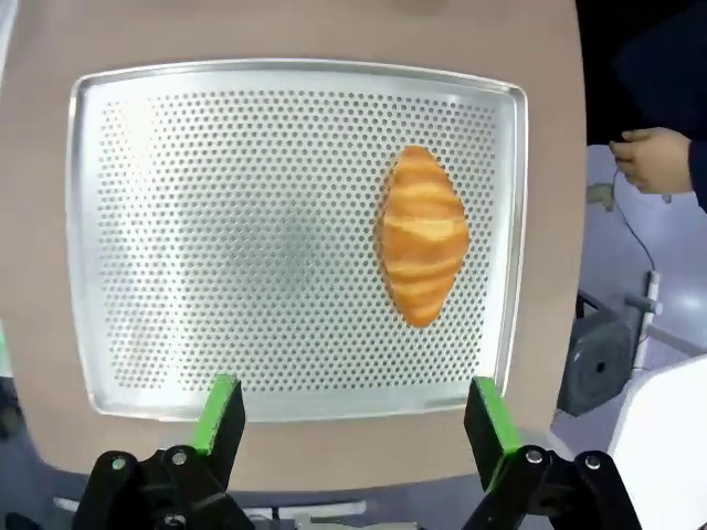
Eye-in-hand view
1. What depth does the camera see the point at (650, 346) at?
I'd estimate 146.5 cm.
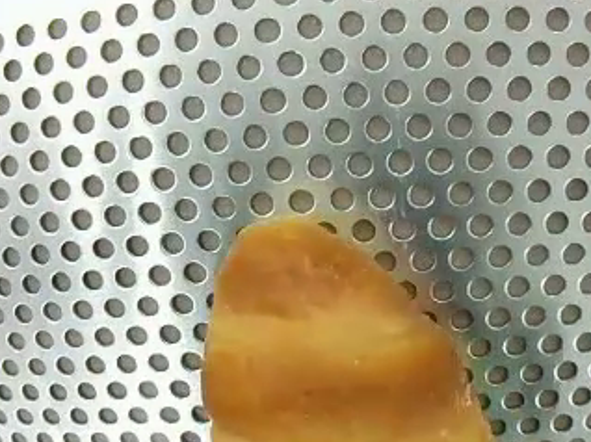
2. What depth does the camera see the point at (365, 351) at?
I'd estimate 10.1 cm.
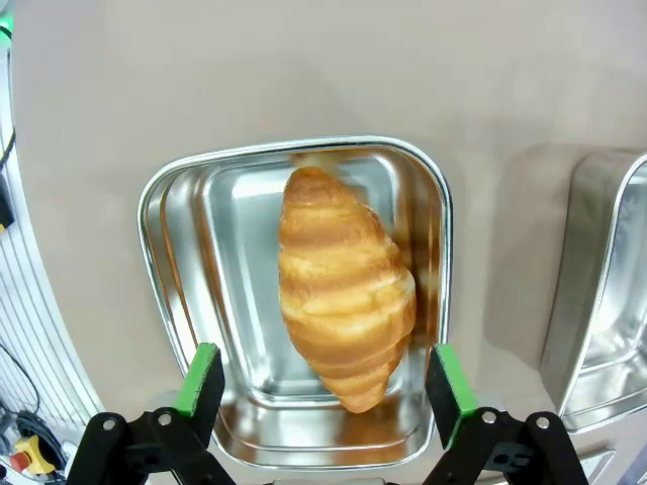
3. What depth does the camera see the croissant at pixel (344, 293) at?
I'd estimate 16.2 cm.
